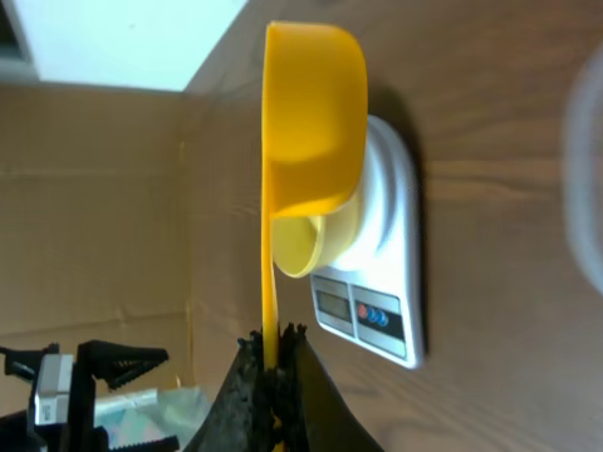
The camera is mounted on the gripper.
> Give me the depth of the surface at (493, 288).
29.1 centimetres
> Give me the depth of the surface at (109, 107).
100.4 centimetres
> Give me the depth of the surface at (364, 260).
36.5 centimetres
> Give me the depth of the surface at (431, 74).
32.9 centimetres
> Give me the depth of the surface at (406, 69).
35.2 centimetres
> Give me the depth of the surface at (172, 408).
110.2 centimetres
